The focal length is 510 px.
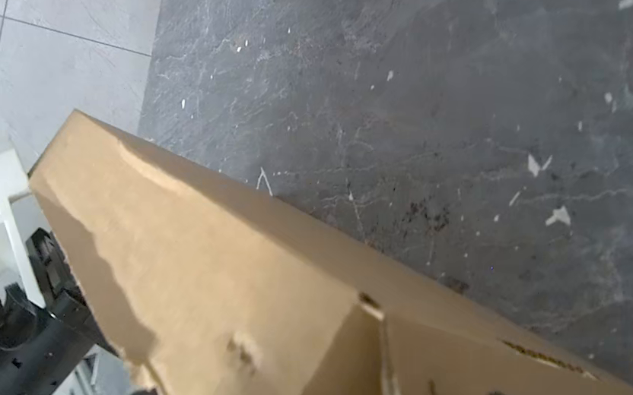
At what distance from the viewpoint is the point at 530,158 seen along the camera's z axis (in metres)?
0.240

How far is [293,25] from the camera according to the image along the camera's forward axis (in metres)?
0.410

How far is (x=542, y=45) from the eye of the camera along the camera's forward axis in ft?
0.775

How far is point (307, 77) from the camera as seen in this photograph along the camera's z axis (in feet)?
1.277

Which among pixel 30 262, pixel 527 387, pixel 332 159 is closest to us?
pixel 527 387

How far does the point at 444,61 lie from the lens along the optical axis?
283 mm

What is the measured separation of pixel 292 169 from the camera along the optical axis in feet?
1.292

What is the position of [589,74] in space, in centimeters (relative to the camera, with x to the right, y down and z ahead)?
(11.9, -5.1, 21.9)

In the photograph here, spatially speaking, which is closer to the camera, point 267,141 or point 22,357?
point 22,357

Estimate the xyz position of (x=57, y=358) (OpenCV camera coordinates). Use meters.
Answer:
(-0.151, 0.086, 0.313)

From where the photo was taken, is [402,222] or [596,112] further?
[402,222]

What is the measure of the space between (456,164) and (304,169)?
138 millimetres

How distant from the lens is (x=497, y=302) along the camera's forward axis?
251mm

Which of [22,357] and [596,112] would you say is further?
[22,357]

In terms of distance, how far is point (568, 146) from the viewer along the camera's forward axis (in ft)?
0.740

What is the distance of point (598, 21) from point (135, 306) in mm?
212

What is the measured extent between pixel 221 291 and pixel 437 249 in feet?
0.578

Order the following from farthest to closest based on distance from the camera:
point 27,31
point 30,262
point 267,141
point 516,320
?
1. point 27,31
2. point 267,141
3. point 30,262
4. point 516,320

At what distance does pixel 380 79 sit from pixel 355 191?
70mm

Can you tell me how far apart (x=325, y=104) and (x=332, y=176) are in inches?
2.04

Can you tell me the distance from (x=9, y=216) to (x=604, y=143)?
29.8cm

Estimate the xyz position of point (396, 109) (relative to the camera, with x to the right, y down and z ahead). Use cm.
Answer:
(4.8, -5.2, 31.1)

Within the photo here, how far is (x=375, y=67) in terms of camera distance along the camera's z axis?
329 mm
